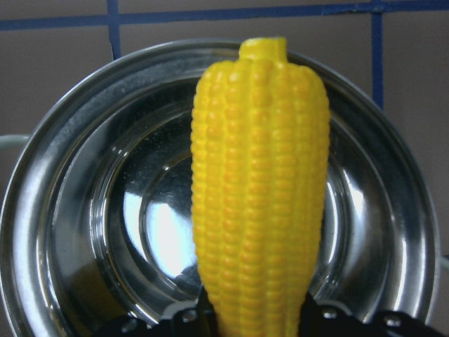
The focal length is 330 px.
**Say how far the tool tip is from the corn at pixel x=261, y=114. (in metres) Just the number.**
0.091

